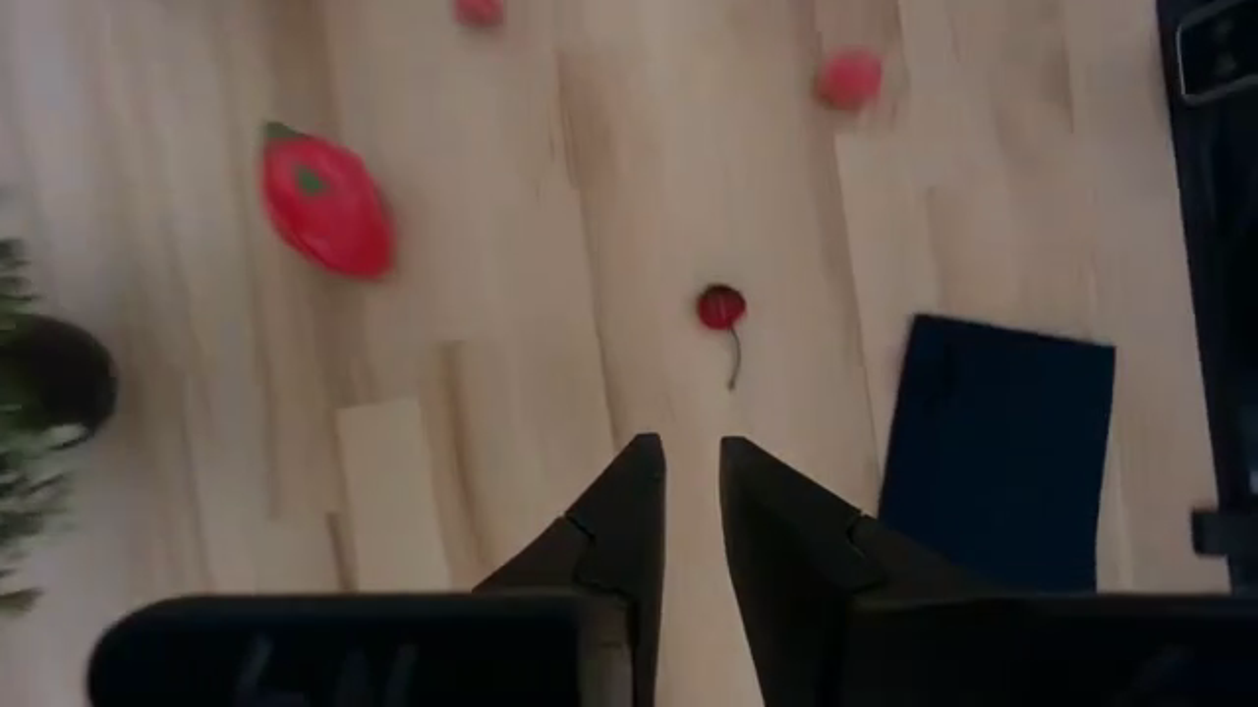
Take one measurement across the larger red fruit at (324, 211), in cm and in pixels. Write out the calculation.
Actual size: about 5.2 cm
Edges: (309, 258), (345, 148)
Apparent size = sqrt((345 - 309)^2 + (258 - 148)^2) = 116 px
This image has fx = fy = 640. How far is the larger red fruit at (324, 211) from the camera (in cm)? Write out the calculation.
Depth = focal length * actual size / apparent size = 640 * 5.2 / 116 = 28.7 cm
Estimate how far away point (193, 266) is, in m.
0.31
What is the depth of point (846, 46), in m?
0.34
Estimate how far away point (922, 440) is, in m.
0.34
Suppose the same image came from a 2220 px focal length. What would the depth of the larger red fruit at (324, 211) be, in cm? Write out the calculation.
Depth = focal length * actual size / apparent size = 2220 * 5.2 / 116 = 99.5 cm
